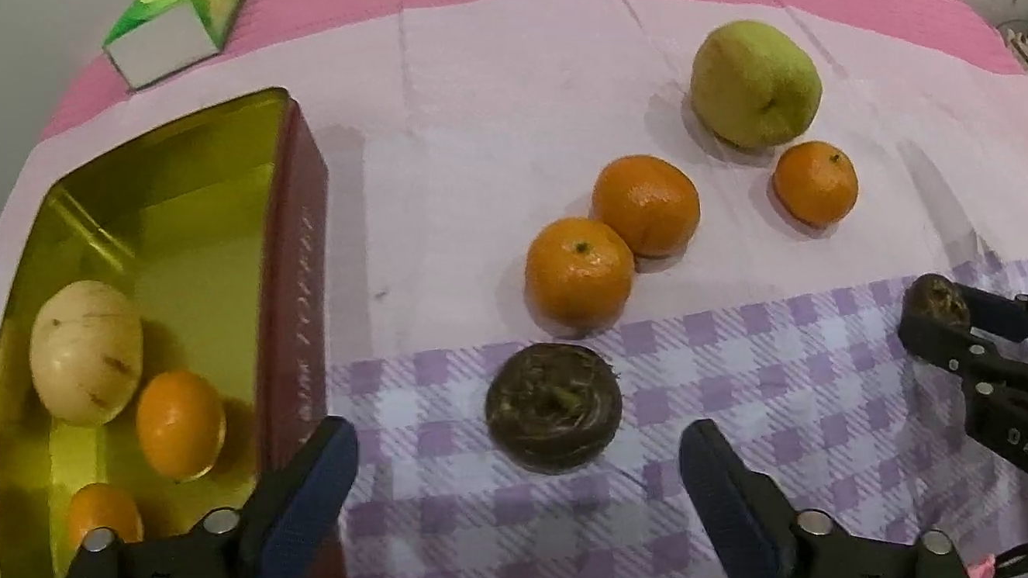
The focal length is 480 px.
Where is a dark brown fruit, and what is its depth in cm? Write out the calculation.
Position in the image: (553, 418)
Edges: (509, 455), (599, 356)
Size in the image = √((599 − 509)² + (455 − 356)²) = 134 px
Real size ≈ 4.3 cm
Depth = focal length × real size ÷ size in the image = 480 × 4.3 ÷ 134 = 15.4 cm
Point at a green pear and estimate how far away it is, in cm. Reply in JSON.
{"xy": [754, 84], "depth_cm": 17.5}
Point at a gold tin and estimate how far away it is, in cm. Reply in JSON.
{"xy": [206, 203], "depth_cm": 21.2}
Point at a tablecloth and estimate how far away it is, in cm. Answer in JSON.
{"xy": [788, 374], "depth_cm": 16.4}
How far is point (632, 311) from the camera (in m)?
0.179
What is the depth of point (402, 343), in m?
0.176
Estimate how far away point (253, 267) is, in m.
0.193
